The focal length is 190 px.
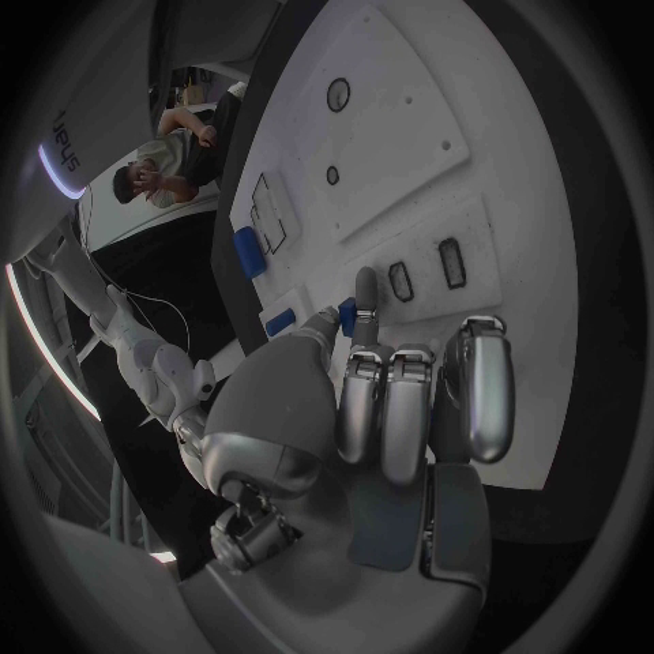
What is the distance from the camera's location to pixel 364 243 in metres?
0.132

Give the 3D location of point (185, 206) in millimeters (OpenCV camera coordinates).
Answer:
(-1279, -888, 1213)

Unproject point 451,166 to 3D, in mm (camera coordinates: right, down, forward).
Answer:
(62, -66, 66)

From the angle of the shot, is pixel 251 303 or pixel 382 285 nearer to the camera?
pixel 382 285

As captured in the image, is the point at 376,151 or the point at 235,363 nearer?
the point at 376,151

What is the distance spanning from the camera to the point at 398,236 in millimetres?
104

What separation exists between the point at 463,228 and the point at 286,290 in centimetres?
20.7

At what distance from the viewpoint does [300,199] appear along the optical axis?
0.527ft

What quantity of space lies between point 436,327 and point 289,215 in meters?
0.155

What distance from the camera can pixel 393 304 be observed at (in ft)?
0.417

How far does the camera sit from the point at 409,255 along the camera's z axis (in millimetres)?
104

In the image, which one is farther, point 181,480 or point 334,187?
point 181,480

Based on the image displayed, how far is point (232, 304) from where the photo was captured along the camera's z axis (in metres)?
0.498

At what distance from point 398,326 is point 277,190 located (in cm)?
15.6

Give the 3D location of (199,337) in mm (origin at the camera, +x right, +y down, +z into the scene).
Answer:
(-1159, 52, 1416)

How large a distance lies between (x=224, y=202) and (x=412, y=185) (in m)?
0.374

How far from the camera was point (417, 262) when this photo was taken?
0.334 feet

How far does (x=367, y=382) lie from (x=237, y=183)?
32.3 centimetres

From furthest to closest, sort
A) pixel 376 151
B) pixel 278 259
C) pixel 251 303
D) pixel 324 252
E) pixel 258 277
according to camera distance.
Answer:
pixel 251 303 → pixel 258 277 → pixel 278 259 → pixel 324 252 → pixel 376 151

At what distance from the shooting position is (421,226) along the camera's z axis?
0.299ft

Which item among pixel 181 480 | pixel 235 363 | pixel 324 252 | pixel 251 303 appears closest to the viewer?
pixel 324 252

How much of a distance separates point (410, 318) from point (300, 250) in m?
0.127

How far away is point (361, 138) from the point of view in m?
0.091
